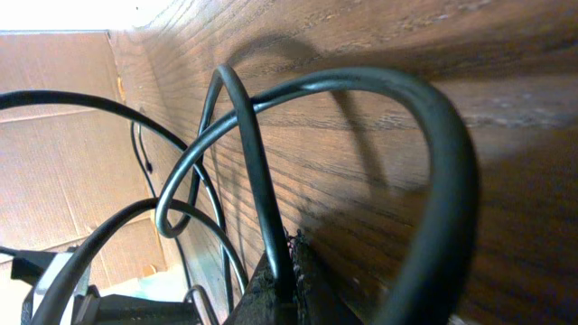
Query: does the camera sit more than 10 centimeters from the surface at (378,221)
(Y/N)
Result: N
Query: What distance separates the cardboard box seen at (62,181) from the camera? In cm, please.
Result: 86.0 centimeters
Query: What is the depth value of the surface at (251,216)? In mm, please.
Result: 155 millimeters
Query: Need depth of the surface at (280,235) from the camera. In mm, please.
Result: 77 millimeters
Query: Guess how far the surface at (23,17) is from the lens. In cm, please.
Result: 68.4 centimeters
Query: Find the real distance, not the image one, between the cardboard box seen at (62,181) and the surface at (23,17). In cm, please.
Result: 43.6 centimeters
